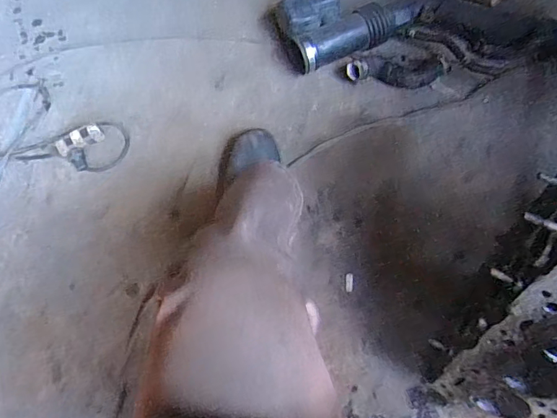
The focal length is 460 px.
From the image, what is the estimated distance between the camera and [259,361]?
30.2cm

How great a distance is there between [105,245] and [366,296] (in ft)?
1.576

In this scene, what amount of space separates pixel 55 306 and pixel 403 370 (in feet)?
1.974

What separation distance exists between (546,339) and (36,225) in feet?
2.808

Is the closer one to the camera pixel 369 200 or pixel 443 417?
pixel 443 417

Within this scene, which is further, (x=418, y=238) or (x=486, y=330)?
(x=418, y=238)

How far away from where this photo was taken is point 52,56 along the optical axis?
1039mm

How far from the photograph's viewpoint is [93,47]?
3.397ft

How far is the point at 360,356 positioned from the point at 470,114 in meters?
0.521

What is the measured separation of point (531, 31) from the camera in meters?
0.933

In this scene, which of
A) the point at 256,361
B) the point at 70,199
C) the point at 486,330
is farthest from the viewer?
the point at 70,199

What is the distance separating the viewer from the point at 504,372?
1.790 feet

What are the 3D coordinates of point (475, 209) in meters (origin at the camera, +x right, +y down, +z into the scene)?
(0.349, -0.001, 0.808)

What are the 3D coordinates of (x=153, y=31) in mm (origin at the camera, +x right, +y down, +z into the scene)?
(-291, -413, 1040)

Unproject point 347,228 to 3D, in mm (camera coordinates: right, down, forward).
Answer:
(128, 35, 840)

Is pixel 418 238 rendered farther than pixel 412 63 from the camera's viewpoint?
No

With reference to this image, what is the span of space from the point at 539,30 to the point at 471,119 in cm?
23.9

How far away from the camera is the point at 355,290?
2.574ft

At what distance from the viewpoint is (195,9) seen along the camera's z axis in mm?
1059

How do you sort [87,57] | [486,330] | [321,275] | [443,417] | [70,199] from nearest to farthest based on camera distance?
[486,330] < [443,417] < [321,275] < [70,199] < [87,57]

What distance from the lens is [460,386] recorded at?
611 mm

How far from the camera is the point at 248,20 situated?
1.026m

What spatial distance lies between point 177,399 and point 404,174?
688 millimetres
